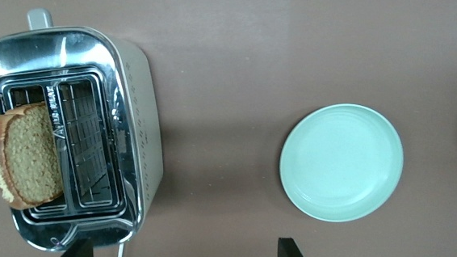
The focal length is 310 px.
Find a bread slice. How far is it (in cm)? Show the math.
Position in the image: (21, 153)
Edges: (13, 109), (32, 207)
Size in the image = √((32 - 13)² + (207 - 109)²) = 100 px
Actual size ≈ 10.2 cm
Depth = focal length · actual size / size in the image = 310 · 10.2 / 100 = 31.6 cm
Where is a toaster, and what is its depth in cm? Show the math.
Position in the image: (91, 77)
Edges: (57, 27), (95, 246)
Size in the image = √((95 - 57)² + (246 - 27)²) = 222 px
Actual size ≈ 24.3 cm
Depth = focal length · actual size / size in the image = 310 · 24.3 / 222 = 33.9 cm
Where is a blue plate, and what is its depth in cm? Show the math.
Position in the image: (342, 154)
Edges: (280, 163), (402, 163)
Size in the image = 402 - 280 = 122 px
Actual size ≈ 20.0 cm
Depth = focal length · actual size / size in the image = 310 · 20.0 / 122 = 50.8 cm
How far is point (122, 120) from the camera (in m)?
0.335
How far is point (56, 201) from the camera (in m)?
0.354
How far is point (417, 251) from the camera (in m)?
0.558
